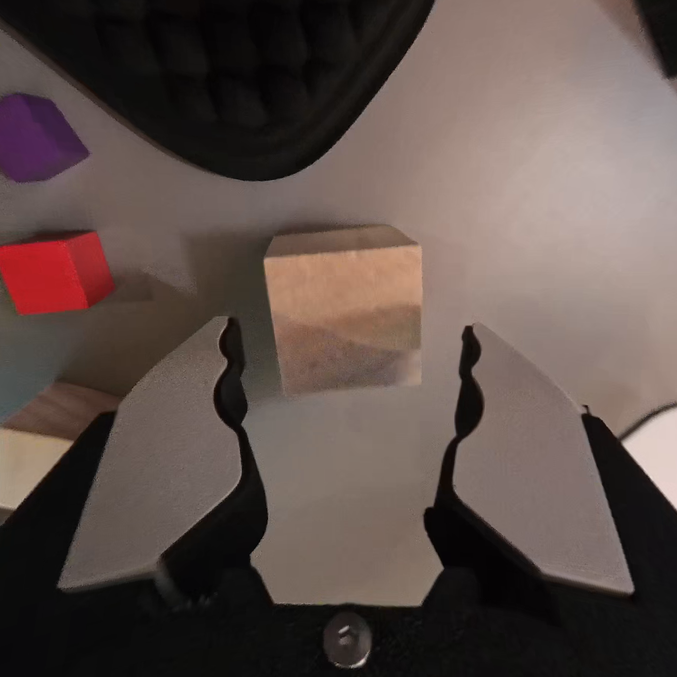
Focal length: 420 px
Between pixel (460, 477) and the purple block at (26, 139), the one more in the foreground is pixel (460, 477).
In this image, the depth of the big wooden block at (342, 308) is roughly 13.8 cm.
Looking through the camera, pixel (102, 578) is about 5.9 cm away.
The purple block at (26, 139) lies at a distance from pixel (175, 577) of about 14.9 cm.
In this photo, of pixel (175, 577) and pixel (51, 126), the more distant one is pixel (51, 126).
